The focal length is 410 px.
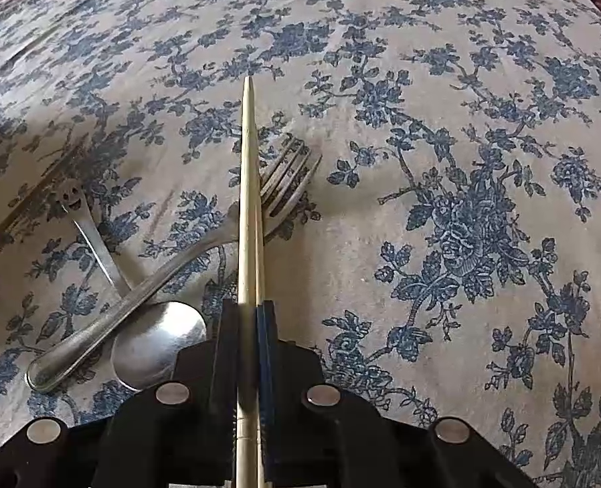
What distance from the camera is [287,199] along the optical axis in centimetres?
20.7

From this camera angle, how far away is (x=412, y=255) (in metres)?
0.184

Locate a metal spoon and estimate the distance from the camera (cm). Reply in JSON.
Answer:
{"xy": [152, 343], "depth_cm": 16.4}

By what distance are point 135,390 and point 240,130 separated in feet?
0.528

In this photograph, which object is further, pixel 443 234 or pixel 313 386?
pixel 443 234

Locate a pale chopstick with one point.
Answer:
(247, 189)

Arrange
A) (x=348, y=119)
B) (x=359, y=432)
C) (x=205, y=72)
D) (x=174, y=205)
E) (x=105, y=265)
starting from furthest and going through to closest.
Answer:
(x=205, y=72) → (x=348, y=119) → (x=174, y=205) → (x=105, y=265) → (x=359, y=432)

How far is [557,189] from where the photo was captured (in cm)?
20.0

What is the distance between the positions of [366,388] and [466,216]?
9.9 centimetres

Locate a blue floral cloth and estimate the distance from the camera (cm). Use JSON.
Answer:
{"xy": [482, 176], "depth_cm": 20.9}

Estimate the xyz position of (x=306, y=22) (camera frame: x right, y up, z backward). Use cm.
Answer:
(1.0, 19.3, -32.4)

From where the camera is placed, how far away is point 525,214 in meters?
0.192

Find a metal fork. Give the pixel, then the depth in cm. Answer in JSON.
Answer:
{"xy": [181, 263], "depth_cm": 18.8}

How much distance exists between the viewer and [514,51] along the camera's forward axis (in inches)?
11.19

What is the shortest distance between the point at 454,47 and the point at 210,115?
20.3cm

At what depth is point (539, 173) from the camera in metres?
0.207

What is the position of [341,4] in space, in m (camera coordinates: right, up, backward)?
(0.046, 0.226, -0.344)

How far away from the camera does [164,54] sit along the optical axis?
31.1cm

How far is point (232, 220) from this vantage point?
0.201 metres

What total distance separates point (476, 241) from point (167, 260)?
148mm

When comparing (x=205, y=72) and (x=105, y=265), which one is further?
(x=205, y=72)
